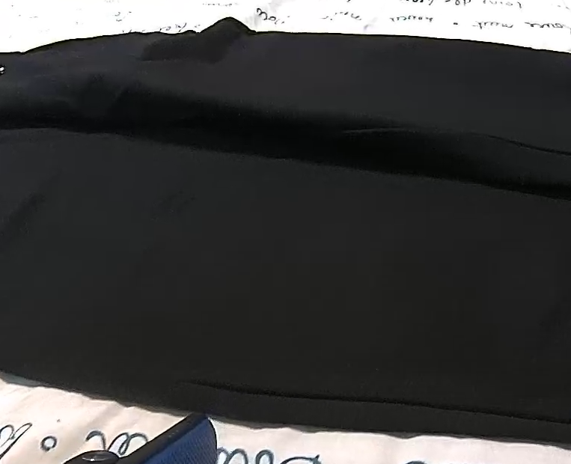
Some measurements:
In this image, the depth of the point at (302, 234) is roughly 24 centimeters.
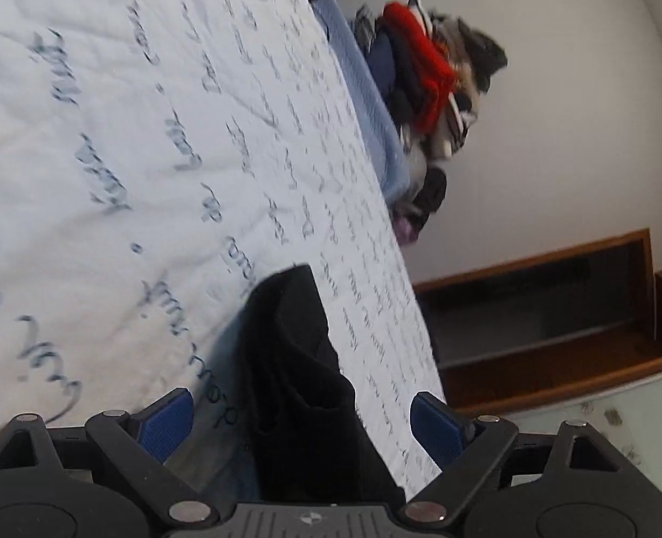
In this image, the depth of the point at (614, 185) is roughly 224 centimeters.
